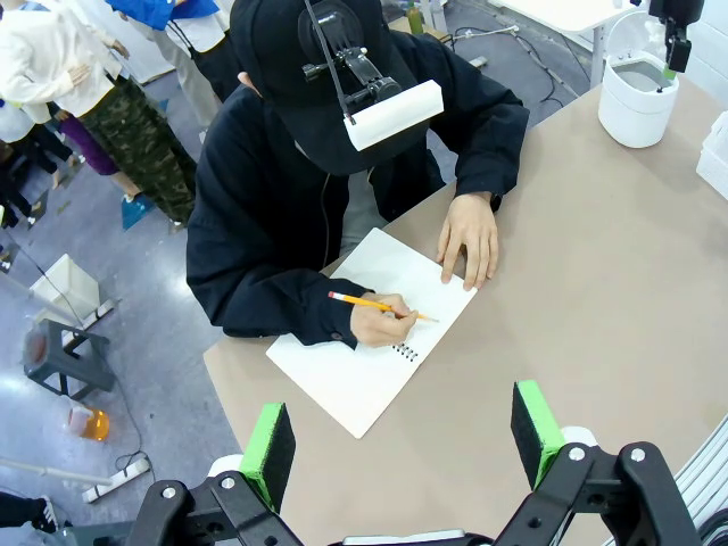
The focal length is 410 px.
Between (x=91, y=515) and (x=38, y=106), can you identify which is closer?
(x=38, y=106)

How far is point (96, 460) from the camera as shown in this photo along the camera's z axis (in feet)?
5.293

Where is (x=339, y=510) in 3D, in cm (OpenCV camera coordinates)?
(-3.1, 31.8, 50.4)

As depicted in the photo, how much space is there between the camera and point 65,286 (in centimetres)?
177.1

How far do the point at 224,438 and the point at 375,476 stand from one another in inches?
48.25

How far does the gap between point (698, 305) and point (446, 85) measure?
54.0cm

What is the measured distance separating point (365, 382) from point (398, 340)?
83 millimetres

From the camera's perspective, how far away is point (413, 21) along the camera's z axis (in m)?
1.715

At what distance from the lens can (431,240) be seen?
653mm

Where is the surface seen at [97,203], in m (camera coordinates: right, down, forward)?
(-1.920, -0.545, 2.523)

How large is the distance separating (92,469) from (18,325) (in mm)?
1495

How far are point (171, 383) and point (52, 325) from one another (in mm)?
660

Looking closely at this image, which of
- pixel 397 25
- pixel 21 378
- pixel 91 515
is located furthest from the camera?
pixel 21 378

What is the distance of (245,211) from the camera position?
2.012 ft

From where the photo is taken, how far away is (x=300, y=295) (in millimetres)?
592

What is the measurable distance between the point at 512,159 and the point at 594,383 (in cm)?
37.4

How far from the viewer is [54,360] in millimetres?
1469

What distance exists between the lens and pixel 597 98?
69.8 cm

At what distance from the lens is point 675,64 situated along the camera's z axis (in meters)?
0.396

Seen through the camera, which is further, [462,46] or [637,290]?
[462,46]

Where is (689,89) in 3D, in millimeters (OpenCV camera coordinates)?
(740, -427, 644)

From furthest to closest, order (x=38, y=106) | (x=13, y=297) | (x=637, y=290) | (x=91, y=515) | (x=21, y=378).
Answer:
(x=13, y=297) > (x=21, y=378) > (x=91, y=515) > (x=38, y=106) > (x=637, y=290)
